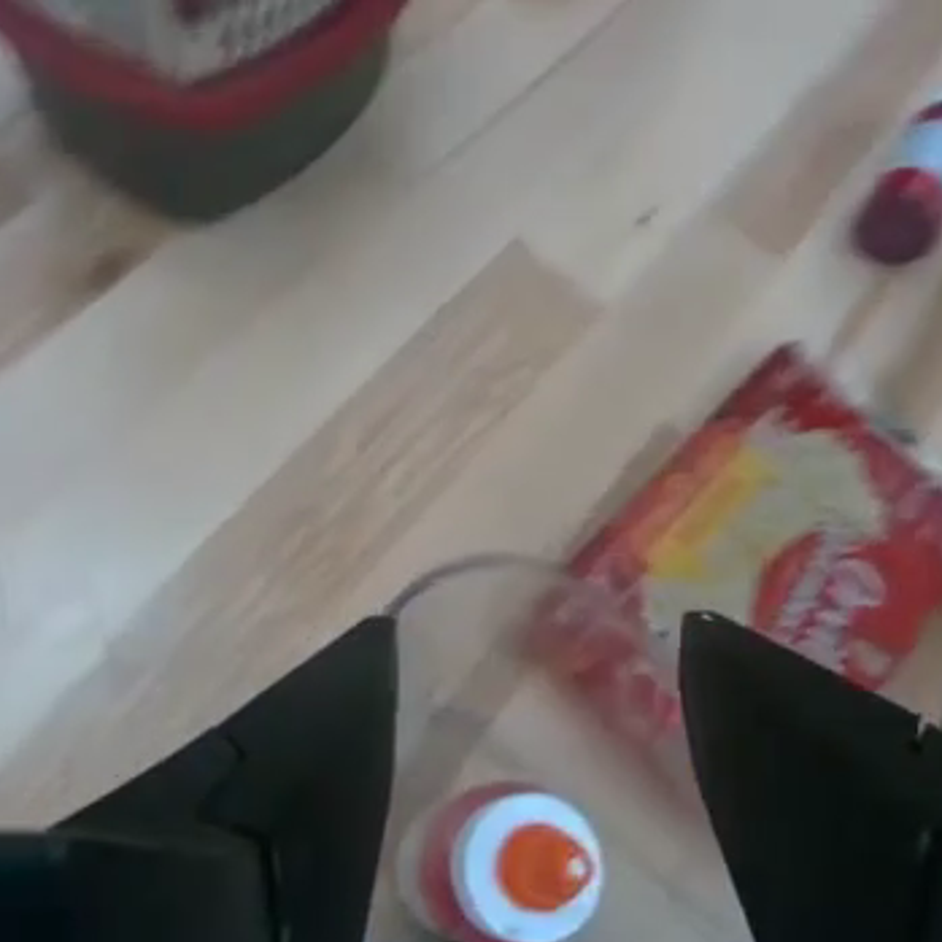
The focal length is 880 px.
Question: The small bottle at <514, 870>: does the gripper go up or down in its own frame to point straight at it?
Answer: down

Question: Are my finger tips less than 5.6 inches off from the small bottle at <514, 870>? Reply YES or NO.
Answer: YES

